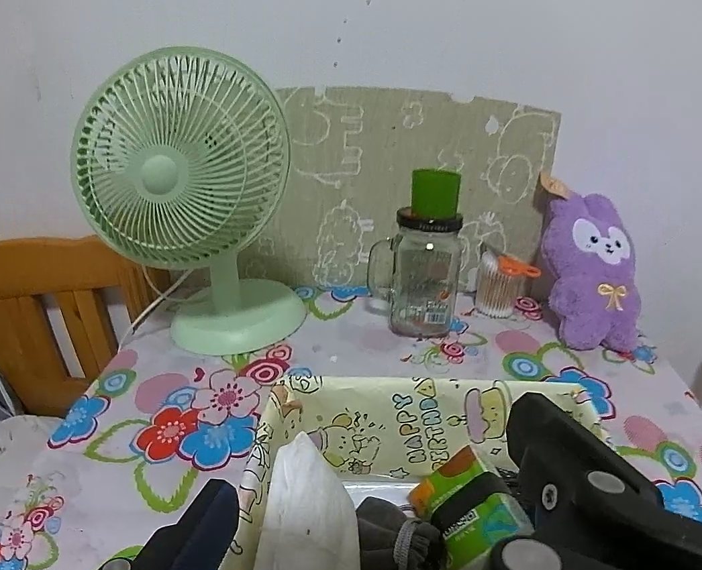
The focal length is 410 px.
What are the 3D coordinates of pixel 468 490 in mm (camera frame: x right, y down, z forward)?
(66, 115, 205)

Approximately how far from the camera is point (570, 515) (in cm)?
5.2

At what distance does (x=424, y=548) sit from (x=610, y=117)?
0.587 meters

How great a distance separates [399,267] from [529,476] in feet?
1.228

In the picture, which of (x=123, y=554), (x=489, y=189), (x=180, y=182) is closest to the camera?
(x=123, y=554)

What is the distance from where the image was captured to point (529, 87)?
47.4 centimetres

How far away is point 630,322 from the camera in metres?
0.433

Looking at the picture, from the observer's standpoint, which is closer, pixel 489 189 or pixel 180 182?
pixel 180 182

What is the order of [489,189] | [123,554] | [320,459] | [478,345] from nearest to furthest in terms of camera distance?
[320,459]
[123,554]
[478,345]
[489,189]

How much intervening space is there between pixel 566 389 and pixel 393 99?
41.8cm

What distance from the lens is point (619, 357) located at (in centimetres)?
43.3

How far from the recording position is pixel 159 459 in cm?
29.5

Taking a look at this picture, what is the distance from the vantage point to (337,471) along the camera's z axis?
0.841 feet

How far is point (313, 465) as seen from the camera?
175 millimetres

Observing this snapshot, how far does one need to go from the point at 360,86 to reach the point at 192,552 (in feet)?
1.742

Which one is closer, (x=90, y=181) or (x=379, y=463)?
(x=379, y=463)

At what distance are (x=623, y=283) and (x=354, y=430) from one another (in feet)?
1.312

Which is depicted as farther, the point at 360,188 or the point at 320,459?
the point at 360,188

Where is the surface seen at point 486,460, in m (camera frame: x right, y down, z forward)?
(0.086, 0.108, 0.232)

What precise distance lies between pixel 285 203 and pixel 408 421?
1.318 ft

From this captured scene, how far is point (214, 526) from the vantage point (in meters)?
0.087

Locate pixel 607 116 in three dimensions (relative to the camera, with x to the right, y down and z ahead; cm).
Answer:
(34.8, -26.2, 47.3)

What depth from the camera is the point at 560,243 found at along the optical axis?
18.69 inches
